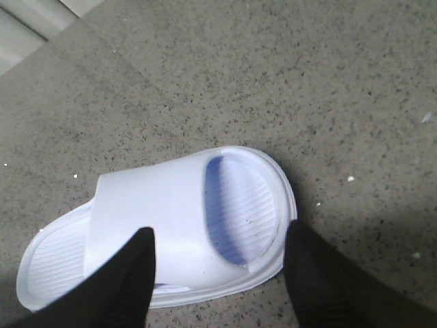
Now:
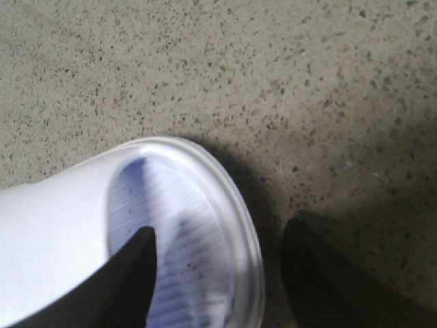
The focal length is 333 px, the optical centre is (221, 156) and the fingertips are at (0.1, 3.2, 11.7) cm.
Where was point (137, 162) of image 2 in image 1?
[217, 159]
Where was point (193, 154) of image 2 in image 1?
[257, 153]
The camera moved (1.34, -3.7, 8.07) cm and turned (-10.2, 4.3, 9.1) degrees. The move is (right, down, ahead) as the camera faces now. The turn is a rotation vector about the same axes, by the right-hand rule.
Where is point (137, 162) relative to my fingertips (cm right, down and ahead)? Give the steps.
Same point in image 1: (217, 159)
Lens distortion: small
Corrected for the turn = (217, 159) rotated by (10.2, -4.3, -9.1) degrees = (188, 102)
Parallax in y = 102 - 162 = -60 px
Pixels from centre = 102 - 156 = -54 px
Depth = (focal length * move down - pixels from centre * move ahead) / parallax = (333 * (-3.7) - (-54) * 8.07) / (-60) = (-1232.1 - (-435.78)) / (-60) = -796.32 / (-60) = 13.3 cm
Right of the camera = (x - centre x) * depth / focal length = (137 - 221) * 13.3 / 333 = -3.4 cm
Down from the camera = (y - centre y) * depth / focal length = (162 - 156) * 13.3 / 333 = 0.2 cm
Offset = (right, down, depth) - fingertips = (-3.4, 0.2, 13.3) - (0.1, 3.2, 11.7) = (-3.5, -3.0, 1.6) cm
Between the fingers? no
